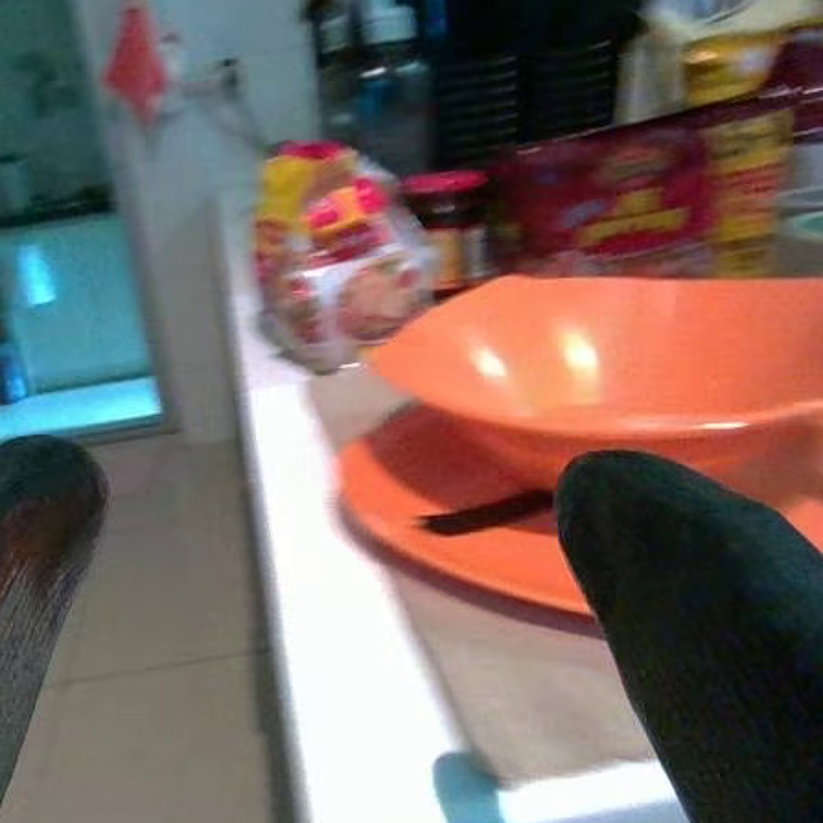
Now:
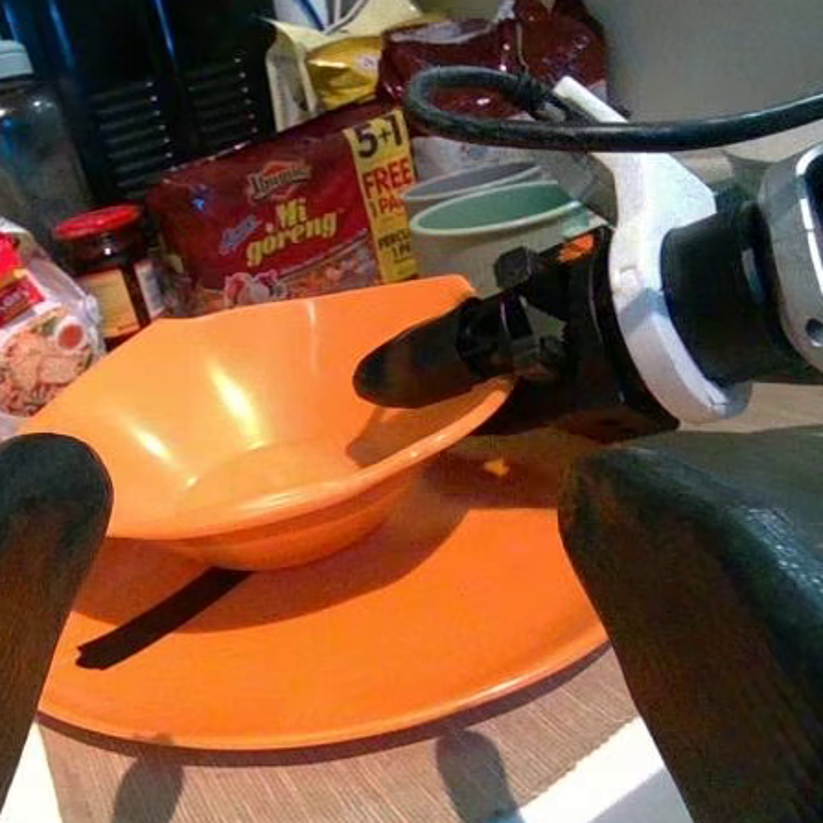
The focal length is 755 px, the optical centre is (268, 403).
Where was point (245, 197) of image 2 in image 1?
[598, 180]
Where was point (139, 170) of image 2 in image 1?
[473, 142]
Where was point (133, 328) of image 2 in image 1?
[461, 283]
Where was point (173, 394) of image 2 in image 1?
[519, 341]
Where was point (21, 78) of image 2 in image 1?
[404, 42]
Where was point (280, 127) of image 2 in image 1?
[636, 117]
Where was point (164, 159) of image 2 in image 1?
[505, 134]
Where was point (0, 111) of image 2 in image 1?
[379, 70]
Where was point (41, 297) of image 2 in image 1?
[390, 239]
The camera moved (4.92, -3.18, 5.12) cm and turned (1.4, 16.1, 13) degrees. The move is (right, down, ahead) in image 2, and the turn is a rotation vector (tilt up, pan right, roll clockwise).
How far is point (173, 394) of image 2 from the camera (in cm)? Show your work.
Match in image 1: (519, 341)
Lens distortion: small
Corrected for the turn = (519, 341) rotated by (-1.4, -16.1, -13) degrees = (283, 333)
Parallax in x = 283 - 173 = 110 px
Pixels from centre = 283 - 268 = 15 px
Depth = (focal length · move right - pixels from centre · move ahead) / parallax = (755 · 4.92 - 15 · 5.12) / 110 = (3714.6 - 76.8) / 110 = 3637.8 / 110 = 33.1 cm
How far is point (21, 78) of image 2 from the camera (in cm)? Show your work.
Match in image 1: (404, 42)
Lens distortion: small
Corrected for the turn = (404, 42) rotated by (-1.4, -16.1, -13) degrees = (110, 66)
Parallax in x = 110 - 21 = 89 px
Pixels from centre = 110 - 268 = -158 px
Depth = (focal length · move right - pixels from centre · move ahead) / parallax = (755 · 4.92 - (-158) · 5.12) / 89 = (3714.6 - (-808.96)) / 89 = 4523.56 / 89 = 50.8 cm
